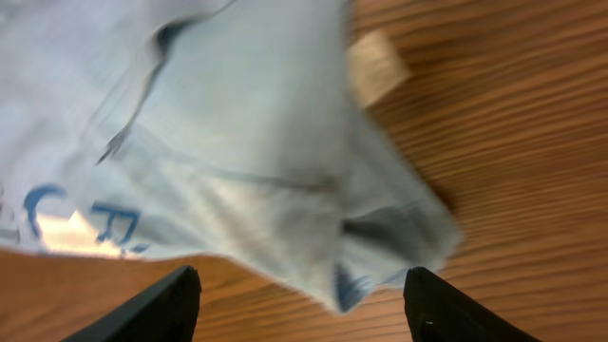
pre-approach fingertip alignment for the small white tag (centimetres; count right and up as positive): 3.5, 5.3
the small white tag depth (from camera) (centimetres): 14.1
